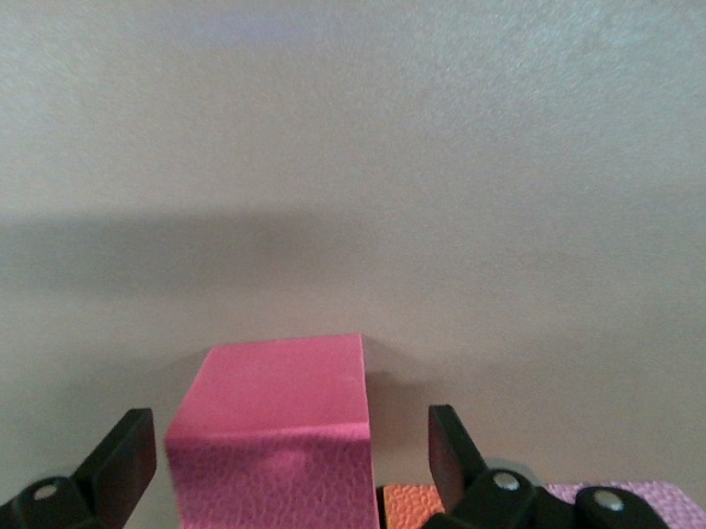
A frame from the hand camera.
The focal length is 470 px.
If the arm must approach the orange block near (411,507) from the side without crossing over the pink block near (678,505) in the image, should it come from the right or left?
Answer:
left
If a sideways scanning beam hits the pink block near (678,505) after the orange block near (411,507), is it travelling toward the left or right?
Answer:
right
